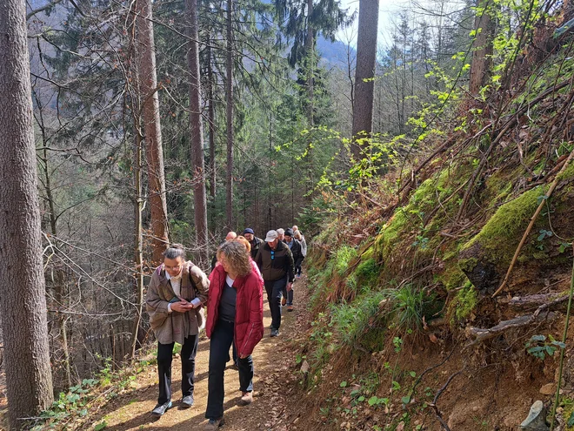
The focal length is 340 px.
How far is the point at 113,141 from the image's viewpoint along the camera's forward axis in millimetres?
9156

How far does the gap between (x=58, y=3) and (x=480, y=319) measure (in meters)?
8.23

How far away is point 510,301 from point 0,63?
6.20 m

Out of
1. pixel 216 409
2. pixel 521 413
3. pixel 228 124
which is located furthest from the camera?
pixel 228 124

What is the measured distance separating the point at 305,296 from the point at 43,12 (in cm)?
926

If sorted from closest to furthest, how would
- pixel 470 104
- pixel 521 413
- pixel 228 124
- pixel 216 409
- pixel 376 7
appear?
pixel 521 413 < pixel 216 409 < pixel 470 104 < pixel 376 7 < pixel 228 124

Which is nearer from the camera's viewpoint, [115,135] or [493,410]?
[493,410]

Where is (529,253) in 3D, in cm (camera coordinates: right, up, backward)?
(163, -26, -230)

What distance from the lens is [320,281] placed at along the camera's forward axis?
8.83 m

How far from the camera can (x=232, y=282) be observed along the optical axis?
12.7 feet

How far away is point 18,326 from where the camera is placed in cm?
468

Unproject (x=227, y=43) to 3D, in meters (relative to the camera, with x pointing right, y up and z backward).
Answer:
(-2.45, 7.06, -14.03)

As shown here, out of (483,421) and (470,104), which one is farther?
(470,104)

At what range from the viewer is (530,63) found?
4.14 m

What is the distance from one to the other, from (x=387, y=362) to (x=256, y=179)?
971 inches

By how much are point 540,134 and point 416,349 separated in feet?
7.43

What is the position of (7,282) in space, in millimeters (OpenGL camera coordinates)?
(-3784, -906, -4609)

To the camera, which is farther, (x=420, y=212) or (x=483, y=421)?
(x=420, y=212)

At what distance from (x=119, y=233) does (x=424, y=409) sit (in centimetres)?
1778

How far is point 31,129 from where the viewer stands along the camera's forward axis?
4.79 meters

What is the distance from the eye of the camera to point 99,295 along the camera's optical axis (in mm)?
14172

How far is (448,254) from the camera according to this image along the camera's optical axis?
3.19m

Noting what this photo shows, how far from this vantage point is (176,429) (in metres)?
3.88
